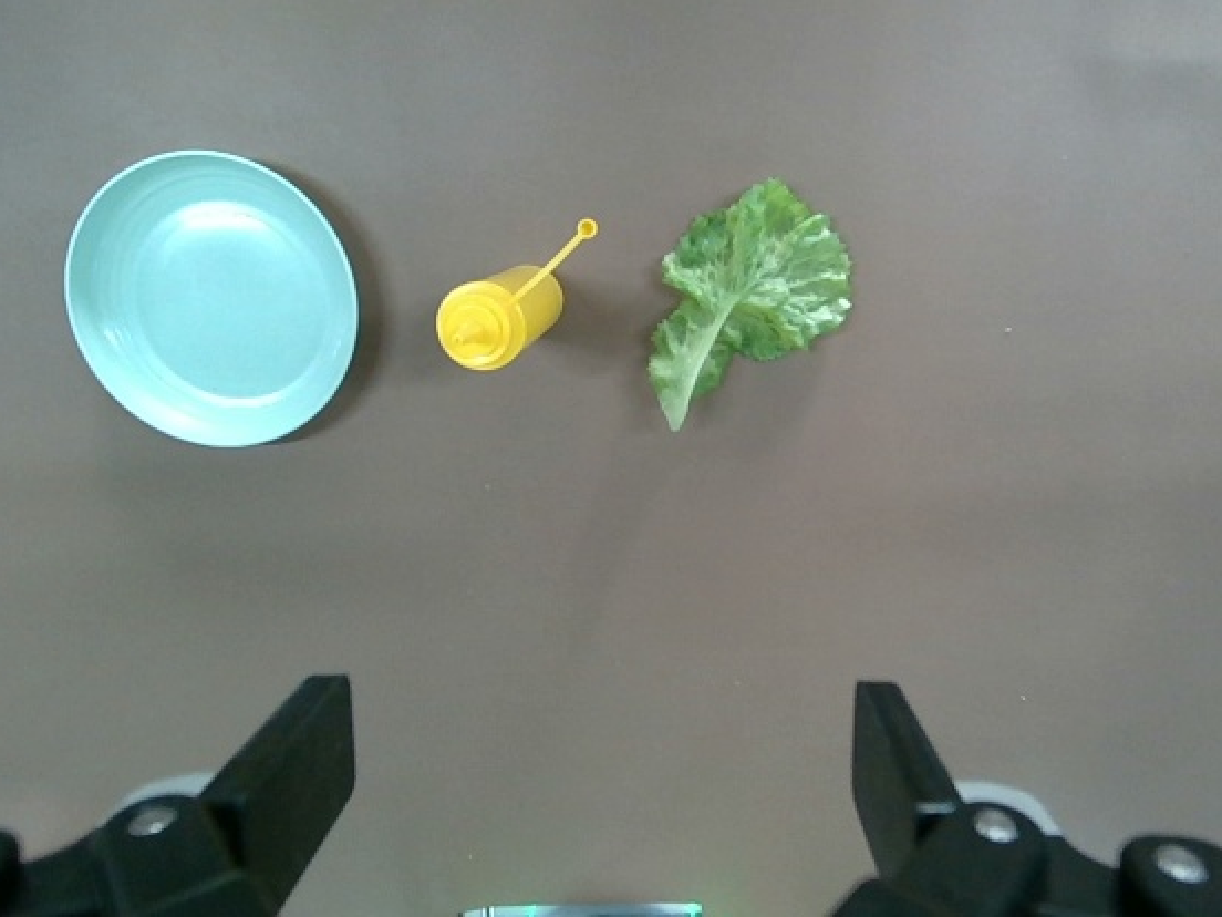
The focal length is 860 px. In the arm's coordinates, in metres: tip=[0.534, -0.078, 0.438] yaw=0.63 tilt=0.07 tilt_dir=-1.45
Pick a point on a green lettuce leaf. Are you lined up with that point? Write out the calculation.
Green lettuce leaf: at (758, 269)
Going straight down, the gripper lands at: (666, 369)
Error right in the picture ≈ 0.061 m
Error up in the picture ≈ 0.065 m
Picture right, in the arm's axes = (cos(yaw), sin(yaw)) = (cos(0.63), sin(0.63)) = (0.808, 0.589)
Picture up, in the arm's axes = (-sin(yaw), cos(yaw)) = (-0.589, 0.808)
Move = error right × picture right + error up × picture up = 0.061 × (0.808, 0.589) + 0.065 × (-0.589, 0.808) = (0.011, 0.088) m
Target = tip + move = (0.534, -0.078) + (0.011, 0.088) = (0.545, 0.010) m
Distance to move = √(0.011² + 0.088²) = 0.089 m
Lined up (within 0.02 m)? 0.089 ≥ 0.02, so no
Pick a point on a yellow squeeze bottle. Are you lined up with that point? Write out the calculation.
Yellow squeeze bottle: at (492, 317)
Going straight down, the gripper lands at: (666, 369)
Error right in the picture ≈ -0.086 m
Error up in the picture ≈ 0.047 m
Picture right, in the arm's axes = (cos(yaw), sin(yaw)) = (cos(0.63), sin(0.63)) = (0.808, 0.589)
Picture up, in the arm's axes = (-sin(yaw), cos(yaw)) = (-0.589, 0.808)
Move = error right × picture right + error up × picture up = -0.086 × (0.808, 0.589) + 0.047 × (-0.589, 0.808) = (-0.097, -0.013) m
Target = tip + move = (0.534, -0.078) + (-0.097, -0.013) = (0.437, -0.091) m
Distance to move = √((-0.097)² + (-0.013)²) = 0.098 m
Lined up (within 0.02 m)? 0.098 ≥ 0.02, so no
